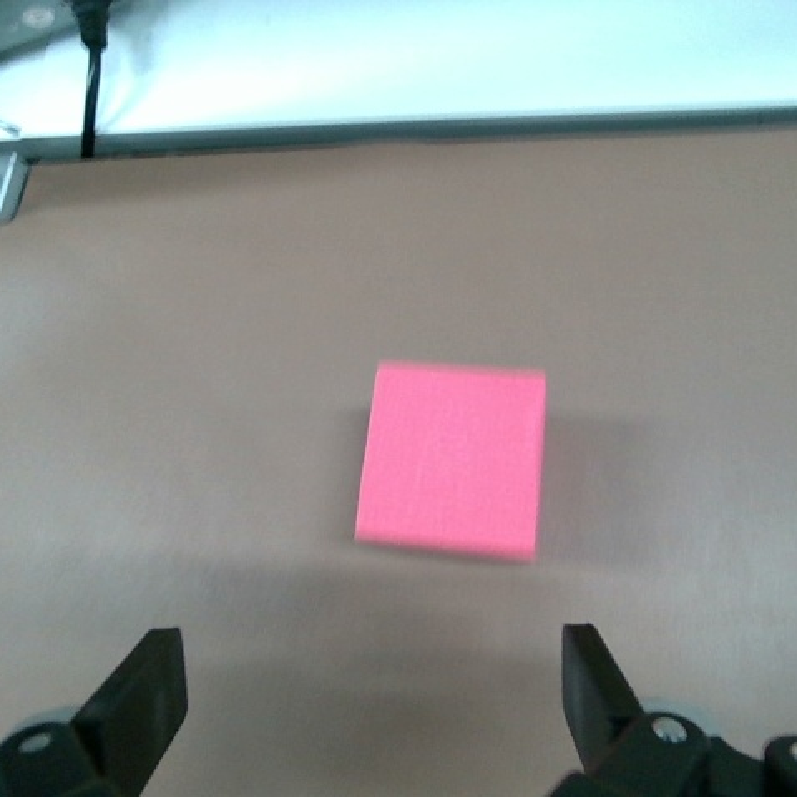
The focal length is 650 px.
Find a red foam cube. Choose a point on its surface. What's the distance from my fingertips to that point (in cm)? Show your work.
Where the fingertips would meet: at (375, 635), depth ≈ 16.4 cm
Red foam cube: at (452, 459), depth ≈ 21.4 cm
Forward = object depth - fingertip depth = 21.4 - 16.4 = 5.0 cm
Right of the fingertips ≈ 2.2 cm
Down from the fingertips ≈ -4.0 cm
Total distance = √(forward² + right² + down²) = √(5.0² + 2.2² + (-4.0)²) = 6.8 cm
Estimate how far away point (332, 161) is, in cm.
33.0
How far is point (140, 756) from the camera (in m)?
0.12
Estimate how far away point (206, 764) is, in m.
0.26
